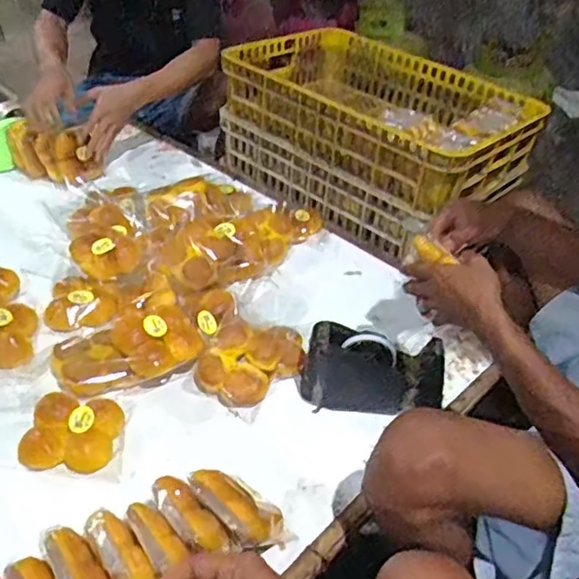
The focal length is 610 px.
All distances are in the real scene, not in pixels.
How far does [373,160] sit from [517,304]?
394 millimetres

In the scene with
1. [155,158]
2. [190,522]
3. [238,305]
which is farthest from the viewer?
[155,158]

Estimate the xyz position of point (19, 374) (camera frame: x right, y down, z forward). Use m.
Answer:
(-0.386, 0.122, 0.876)

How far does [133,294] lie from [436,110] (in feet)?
3.112

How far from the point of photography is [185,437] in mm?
839

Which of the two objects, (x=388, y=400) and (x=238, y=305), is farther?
(x=238, y=305)

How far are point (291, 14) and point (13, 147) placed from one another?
1.434 metres

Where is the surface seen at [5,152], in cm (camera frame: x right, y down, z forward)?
(-62.7, -30.3, 134.8)

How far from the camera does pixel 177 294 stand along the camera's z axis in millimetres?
992

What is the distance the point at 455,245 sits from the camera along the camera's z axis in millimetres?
842

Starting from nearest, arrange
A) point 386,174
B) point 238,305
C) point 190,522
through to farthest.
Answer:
point 190,522 < point 238,305 < point 386,174

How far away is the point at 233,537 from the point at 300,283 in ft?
1.826

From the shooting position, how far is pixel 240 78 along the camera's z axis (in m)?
1.359

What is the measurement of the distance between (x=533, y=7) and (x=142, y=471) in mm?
1628

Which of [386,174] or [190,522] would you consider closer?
[190,522]

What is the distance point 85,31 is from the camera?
5.684 feet

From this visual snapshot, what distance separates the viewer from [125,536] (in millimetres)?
618

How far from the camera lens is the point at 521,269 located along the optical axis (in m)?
1.147

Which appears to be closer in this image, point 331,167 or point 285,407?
point 285,407

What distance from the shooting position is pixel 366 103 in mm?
1635

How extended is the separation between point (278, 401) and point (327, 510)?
0.607ft

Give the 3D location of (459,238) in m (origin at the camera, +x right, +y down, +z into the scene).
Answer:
(0.234, -0.070, 0.843)

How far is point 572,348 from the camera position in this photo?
1078 millimetres
